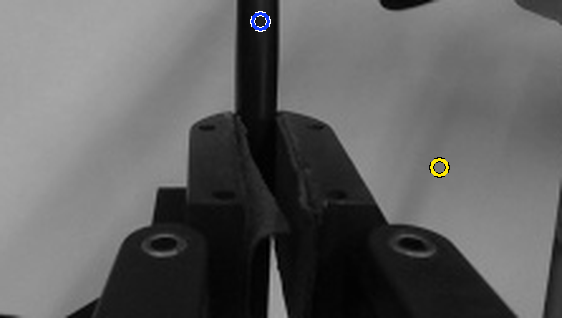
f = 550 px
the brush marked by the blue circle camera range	9.2 centimeters.
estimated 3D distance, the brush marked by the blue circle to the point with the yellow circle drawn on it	16.0 centimeters.
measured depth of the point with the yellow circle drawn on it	23.5 centimeters.
